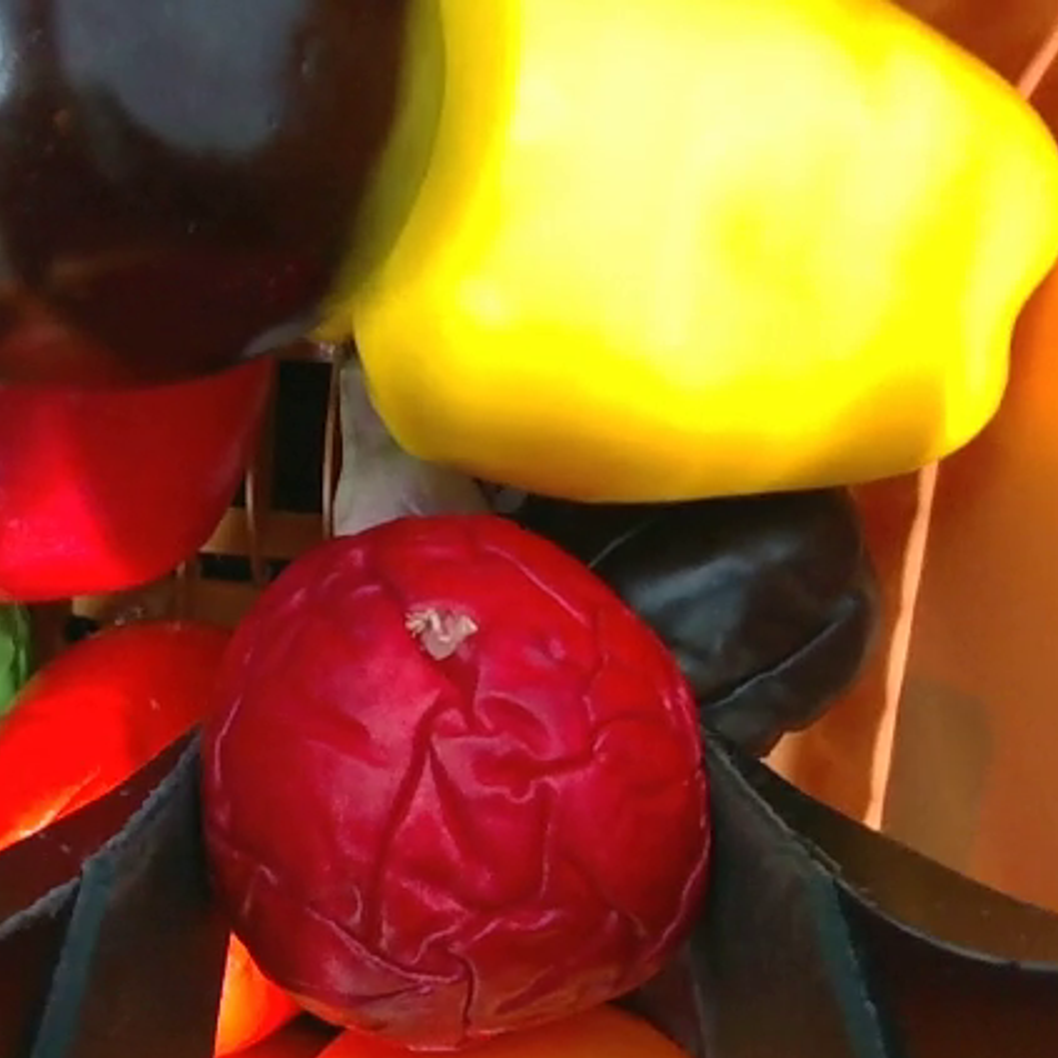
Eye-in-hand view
The small red fruit @ <456, 824> is roughly 5 centimeters across.
From the viewpoint of this photo, the small red fruit @ <456, 824> is 9 centimeters away.
